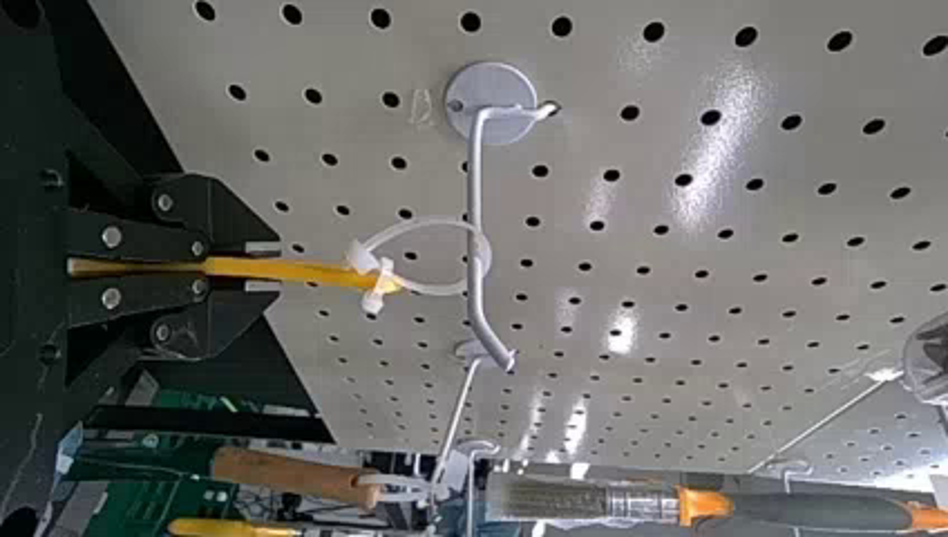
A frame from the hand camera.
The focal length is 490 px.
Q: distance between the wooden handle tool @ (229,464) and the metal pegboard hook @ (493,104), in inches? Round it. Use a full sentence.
Measured point to point, the wooden handle tool @ (229,464) and the metal pegboard hook @ (493,104) are 9 in apart.
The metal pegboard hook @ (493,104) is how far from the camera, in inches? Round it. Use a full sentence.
The camera sees the metal pegboard hook @ (493,104) at a depth of 7 in.
